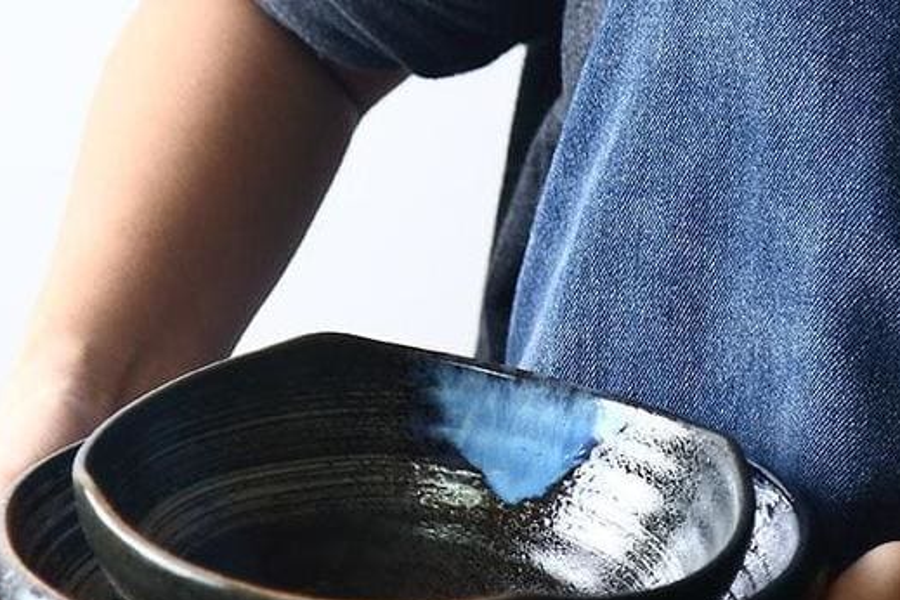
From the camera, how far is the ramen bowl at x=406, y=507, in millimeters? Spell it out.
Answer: Eight hundred fifty millimetres
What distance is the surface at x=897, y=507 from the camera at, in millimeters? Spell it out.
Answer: Eight hundred nine millimetres
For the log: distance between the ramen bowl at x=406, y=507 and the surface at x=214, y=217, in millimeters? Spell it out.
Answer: One hundred eighty-six millimetres
